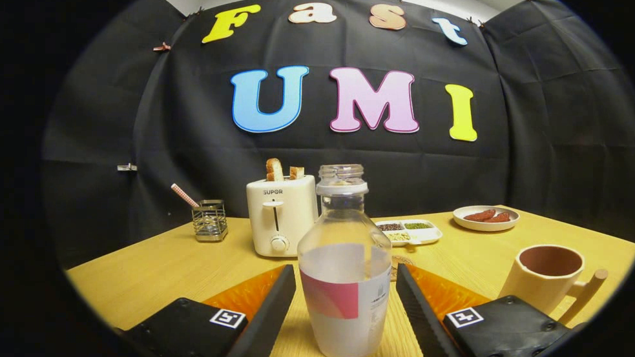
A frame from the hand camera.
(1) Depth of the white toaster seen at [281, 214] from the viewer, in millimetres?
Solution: 345 mm
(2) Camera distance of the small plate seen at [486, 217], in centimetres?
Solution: 42.2 cm
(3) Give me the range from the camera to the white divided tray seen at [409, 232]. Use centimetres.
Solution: 41.9 cm
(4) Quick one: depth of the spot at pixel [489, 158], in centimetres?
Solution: 73.2 cm
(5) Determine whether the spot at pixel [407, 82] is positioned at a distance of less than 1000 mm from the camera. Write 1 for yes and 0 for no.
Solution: 1
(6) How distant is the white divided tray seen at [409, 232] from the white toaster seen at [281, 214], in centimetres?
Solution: 28.0 cm
